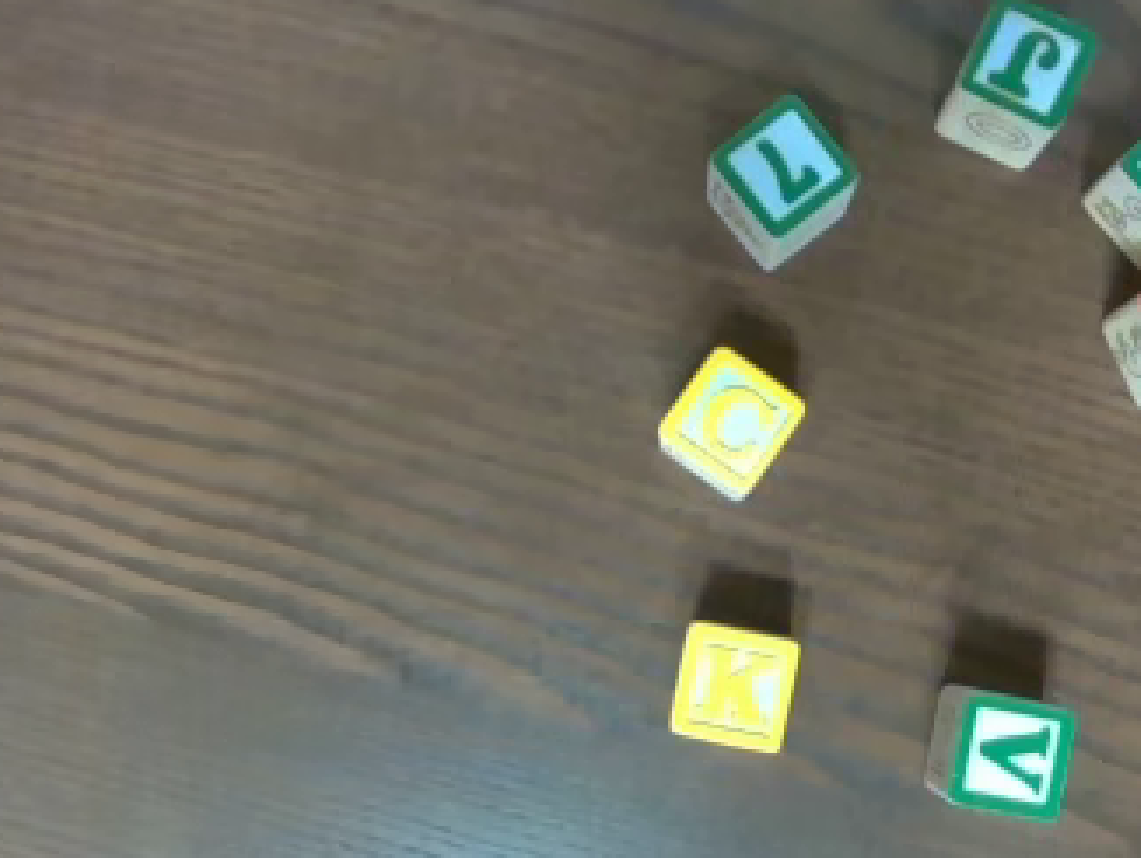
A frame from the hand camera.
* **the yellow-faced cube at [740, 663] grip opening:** 29 millimetres
